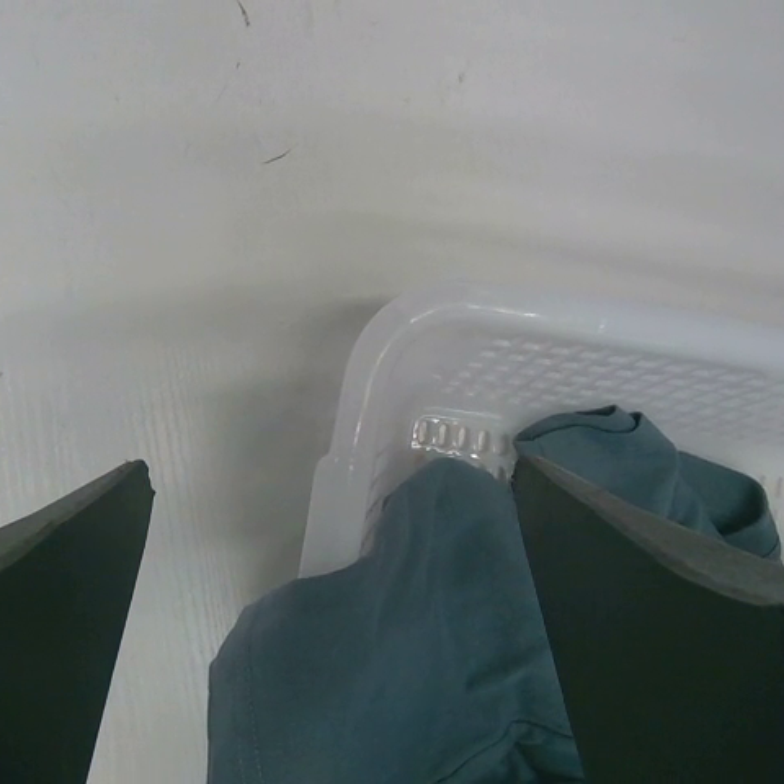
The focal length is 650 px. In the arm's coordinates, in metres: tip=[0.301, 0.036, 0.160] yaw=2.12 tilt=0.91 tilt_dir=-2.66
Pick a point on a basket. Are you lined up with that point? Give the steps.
Basket: at (459, 363)
Where the gripper would land if lowered straight down: (321, 457)
Offset right in the image ≈ 0.054 m
Offset up in the image ≈ 0.031 m
Image right, in the arm's axes = (cos(yaw), sin(yaw)) = (cos(2.12), sin(2.12)) = (-0.522, 0.853)
Image up, in the arm's axes = (-sin(yaw), cos(yaw)) = (-0.853, -0.522)
Move = offset right * image right + offset up * image up = 0.054 * (-0.522, 0.853) + 0.031 * (-0.853, -0.522) = (-0.055, 0.030) m
Target = tip + move = (0.301, 0.036) + (-0.055, 0.030) = (0.246, 0.066) m
Length of the move = sqrt((-0.055)^2 + 0.030^2) = 0.063 m
Lined up (within 0.02 m)? 0.063 >= 0.02, so no
